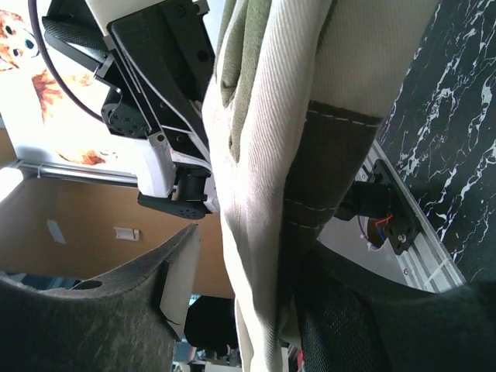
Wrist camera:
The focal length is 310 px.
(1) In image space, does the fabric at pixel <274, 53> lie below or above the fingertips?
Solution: above
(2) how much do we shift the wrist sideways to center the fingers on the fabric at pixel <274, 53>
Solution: right: 0.009 m
